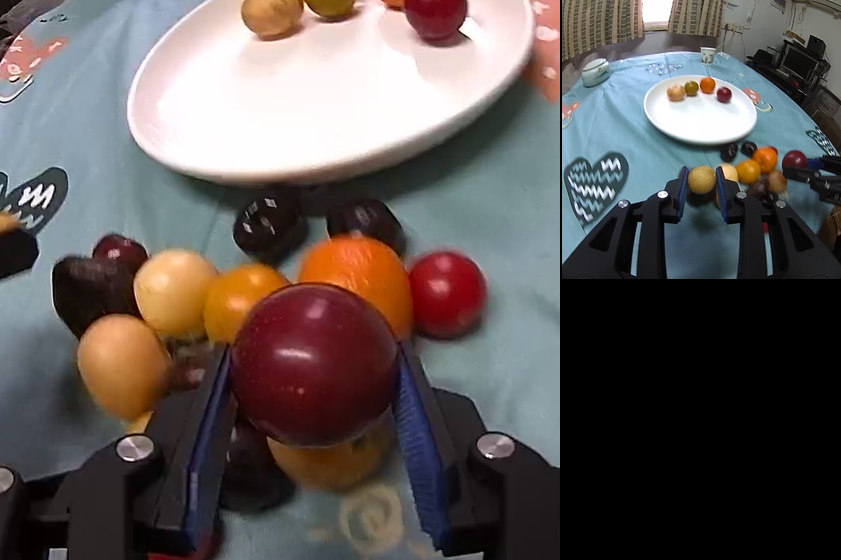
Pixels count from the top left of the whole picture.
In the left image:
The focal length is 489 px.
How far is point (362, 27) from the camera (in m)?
0.313
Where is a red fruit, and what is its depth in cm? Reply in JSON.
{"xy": [315, 363], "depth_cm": 9.7}
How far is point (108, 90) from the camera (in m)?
0.378
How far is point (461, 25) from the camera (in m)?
0.263
